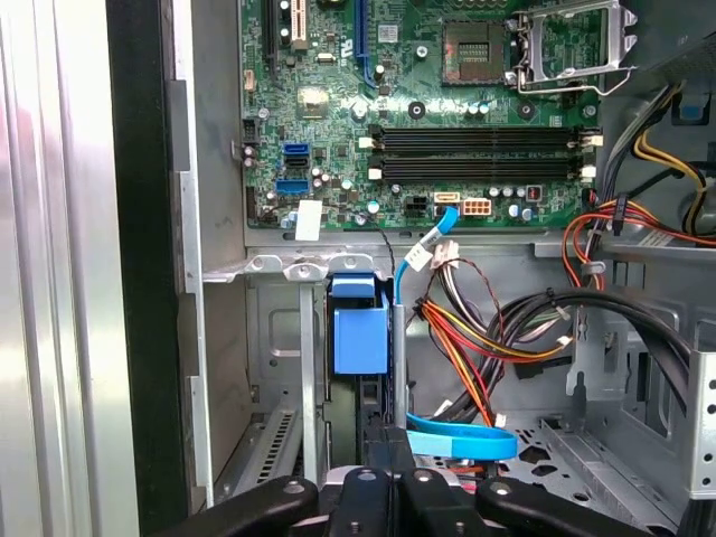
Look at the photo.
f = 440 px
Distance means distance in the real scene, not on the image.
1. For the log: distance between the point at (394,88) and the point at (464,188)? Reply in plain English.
It comes to 85 mm.
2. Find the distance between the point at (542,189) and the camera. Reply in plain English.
307 mm.
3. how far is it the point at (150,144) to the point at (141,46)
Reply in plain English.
About 33 mm apart.
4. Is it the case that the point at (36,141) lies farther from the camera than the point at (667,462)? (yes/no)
No
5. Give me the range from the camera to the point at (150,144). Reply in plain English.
Looks like 155 mm.
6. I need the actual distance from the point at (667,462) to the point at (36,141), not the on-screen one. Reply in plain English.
Somewhere around 336 mm.
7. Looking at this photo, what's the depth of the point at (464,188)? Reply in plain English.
310 mm.
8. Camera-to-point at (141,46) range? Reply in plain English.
Close to 152 mm.
